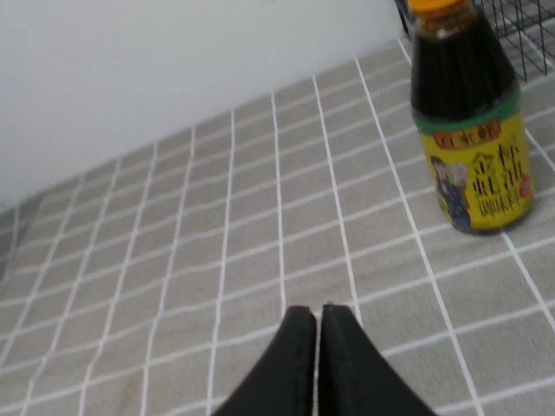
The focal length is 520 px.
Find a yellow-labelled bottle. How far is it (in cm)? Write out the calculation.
Position in the image: (465, 100)
Opposite edges: (415, 121), (519, 105)
Apparent size = √((519 - 415)² + (121 - 105)²) = 105 px
Actual size ≈ 5.4 cm
Distance = focal length × actual size / apparent size = 520 × 5.4 / 105 = 26.7 cm
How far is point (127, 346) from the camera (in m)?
0.370
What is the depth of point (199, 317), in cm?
36.4
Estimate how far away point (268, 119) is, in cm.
54.4
